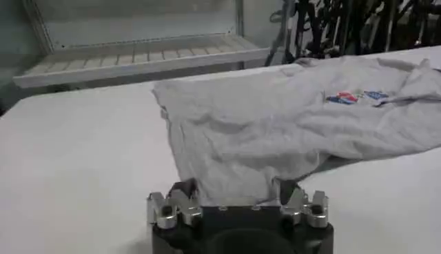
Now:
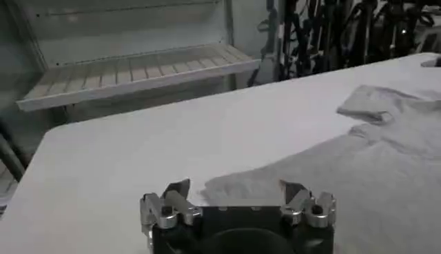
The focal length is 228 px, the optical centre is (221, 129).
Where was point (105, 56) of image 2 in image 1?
[110, 40]
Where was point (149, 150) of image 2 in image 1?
[122, 120]
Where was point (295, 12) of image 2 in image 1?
[310, 1]
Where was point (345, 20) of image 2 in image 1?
[366, 12]
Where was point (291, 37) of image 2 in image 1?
[305, 27]
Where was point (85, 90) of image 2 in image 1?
[85, 69]
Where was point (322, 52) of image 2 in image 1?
[338, 47]
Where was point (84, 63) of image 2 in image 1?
[89, 46]
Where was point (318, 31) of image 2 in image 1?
[334, 22]
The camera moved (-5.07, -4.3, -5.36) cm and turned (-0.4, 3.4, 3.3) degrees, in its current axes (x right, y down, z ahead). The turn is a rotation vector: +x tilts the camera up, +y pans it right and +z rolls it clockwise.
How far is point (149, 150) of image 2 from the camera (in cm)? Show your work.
In image 1: (122, 120)
Lens distortion: small
Corrected for the turn = (122, 120) rotated by (0.4, -3.4, -3.3) degrees = (105, 124)
Shift in x = 105 - 149 = -44 px
Pixels from centre = 105 - 221 = -116 px
Depth = (focal length × move right - pixels from centre × move ahead) / shift = (228 × (-5.07) - (-116) × (-5.36)) / (-44) = (-1155.96 - 621.76) / (-44) = -1777.72 / (-44) = 40.4 cm
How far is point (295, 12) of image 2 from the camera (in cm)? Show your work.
In image 1: (310, 1)
Lens distortion: small
Corrected for the turn = (310, 1) rotated by (0.4, -3.4, -3.3) degrees = (288, -3)
Shift in y = -3 - 12 = -15 px
Pixels from centre = -3 - 129 = -132 px
Depth = (focal length × move down - pixels from centre × move ahead) / shift = (228 × (-4.3) - (-132) × (-5.36)) / (-15) = (-980.4 - 707.52) / (-15) = -1687.92 / (-15) = 112.5 cm
